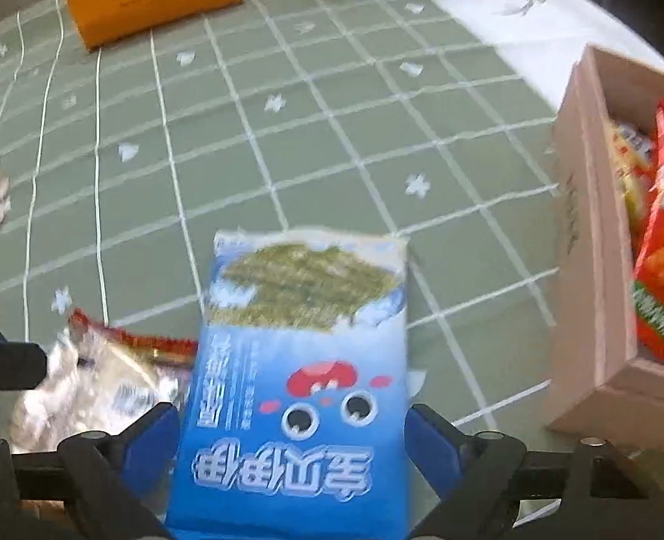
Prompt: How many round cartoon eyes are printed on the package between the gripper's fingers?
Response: Two eyes

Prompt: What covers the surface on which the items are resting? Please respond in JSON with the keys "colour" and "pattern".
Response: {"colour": "greyish green", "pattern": "white grid lines with small white stars and hearts"}

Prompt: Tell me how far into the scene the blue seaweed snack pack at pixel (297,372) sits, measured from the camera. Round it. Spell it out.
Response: fifteen centimetres

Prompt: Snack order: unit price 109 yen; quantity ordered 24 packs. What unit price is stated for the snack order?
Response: 109 yen

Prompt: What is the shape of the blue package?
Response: The blue package is rectangular.

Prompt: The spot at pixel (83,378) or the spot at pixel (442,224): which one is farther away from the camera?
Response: the spot at pixel (442,224)

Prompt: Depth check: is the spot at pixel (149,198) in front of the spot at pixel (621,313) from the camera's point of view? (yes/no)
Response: no

